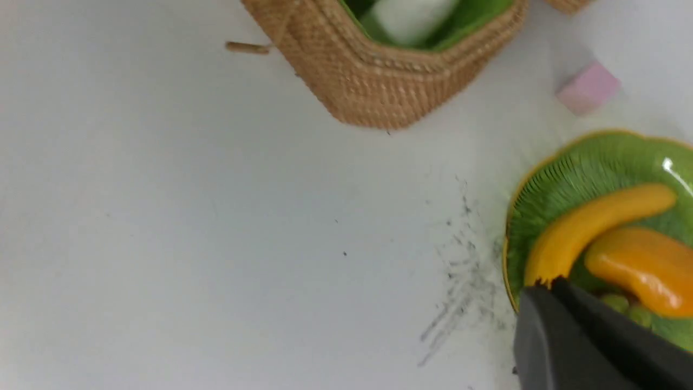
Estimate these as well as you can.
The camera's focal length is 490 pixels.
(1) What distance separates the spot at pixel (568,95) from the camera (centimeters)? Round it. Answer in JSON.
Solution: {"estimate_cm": 48}
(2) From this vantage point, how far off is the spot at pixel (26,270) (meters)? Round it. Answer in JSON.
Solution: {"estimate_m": 0.40}
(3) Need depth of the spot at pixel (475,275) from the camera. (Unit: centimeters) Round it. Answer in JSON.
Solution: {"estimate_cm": 45}
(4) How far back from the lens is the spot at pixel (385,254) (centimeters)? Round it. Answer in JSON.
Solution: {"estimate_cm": 44}
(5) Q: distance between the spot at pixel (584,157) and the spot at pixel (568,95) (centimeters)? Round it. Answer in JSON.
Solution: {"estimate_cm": 6}
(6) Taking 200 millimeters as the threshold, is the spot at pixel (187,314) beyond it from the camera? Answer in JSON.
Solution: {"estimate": true}
